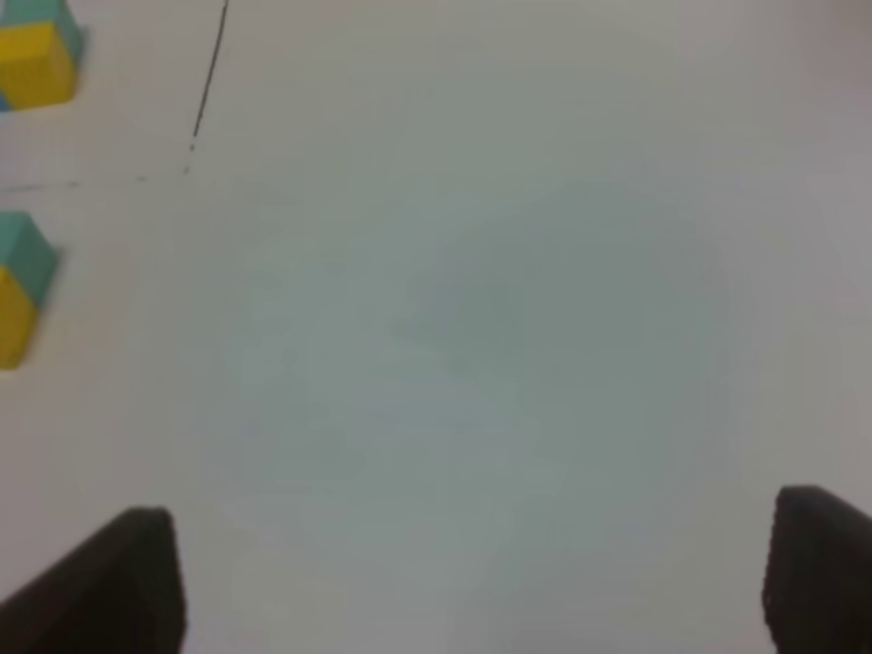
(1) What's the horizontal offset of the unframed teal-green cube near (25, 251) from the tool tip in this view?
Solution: Left 9.0 inches
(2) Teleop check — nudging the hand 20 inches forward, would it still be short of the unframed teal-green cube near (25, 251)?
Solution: No
